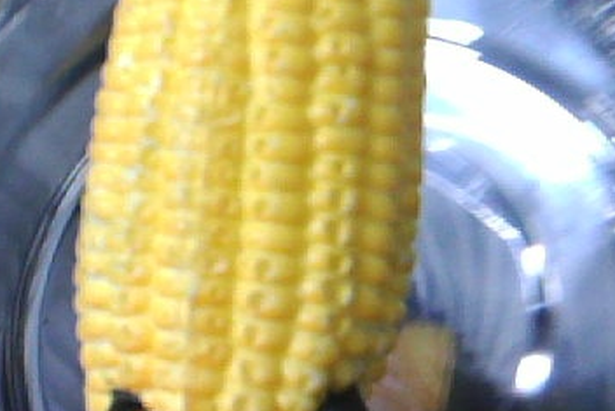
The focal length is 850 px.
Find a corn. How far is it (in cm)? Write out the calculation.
Location: (245, 256)
Opposite edges: (82, 218), (411, 242)
Apparent span = √((411 - 82)² + (242 - 218)²) = 330 px
Physical span ≈ 4.1 cm
Depth = focal length × physical span / apparent span = 850 × 4.1 / 330 = 10.6 cm
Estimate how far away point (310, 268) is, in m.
0.097
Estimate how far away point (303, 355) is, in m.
0.096
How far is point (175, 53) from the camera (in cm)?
10.3
